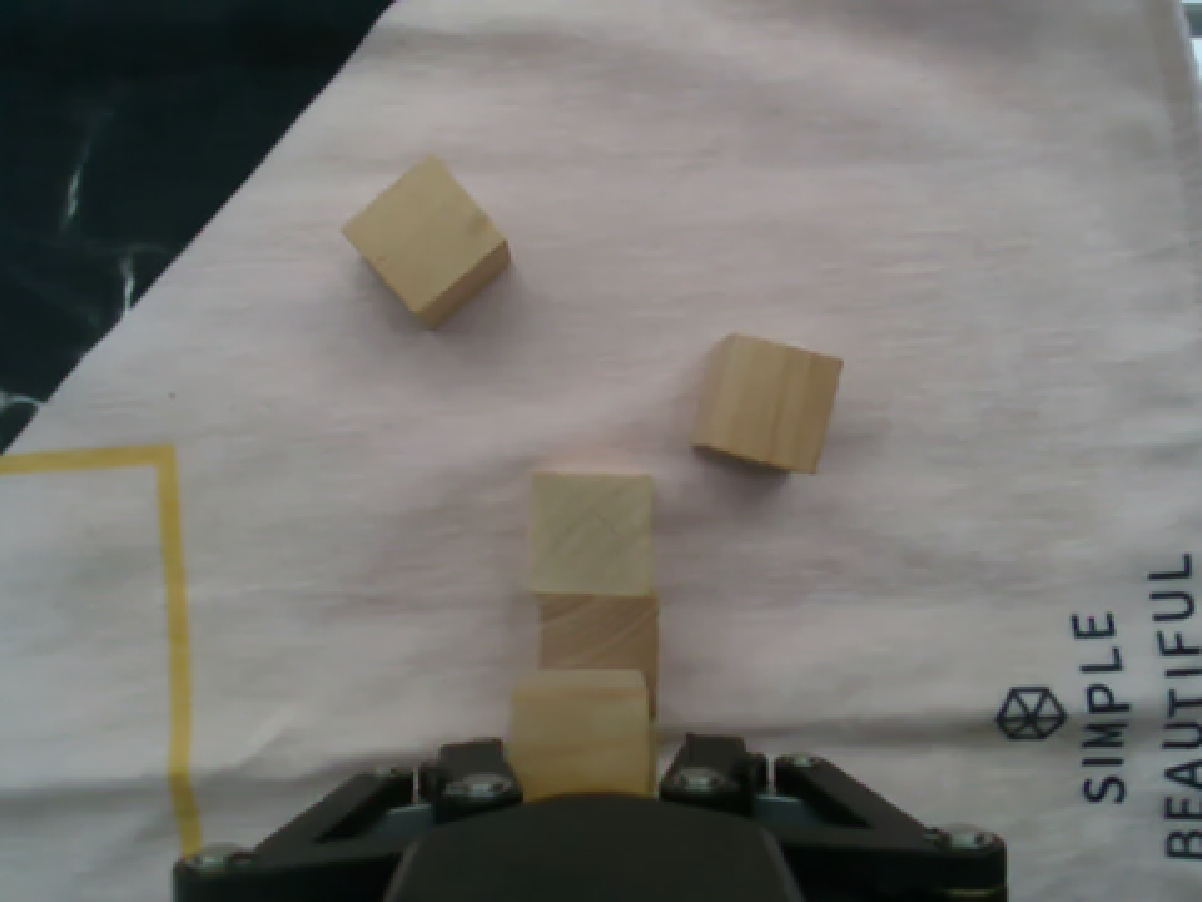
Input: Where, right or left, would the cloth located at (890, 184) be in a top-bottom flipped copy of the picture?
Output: right
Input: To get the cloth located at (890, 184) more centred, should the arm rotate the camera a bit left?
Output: no
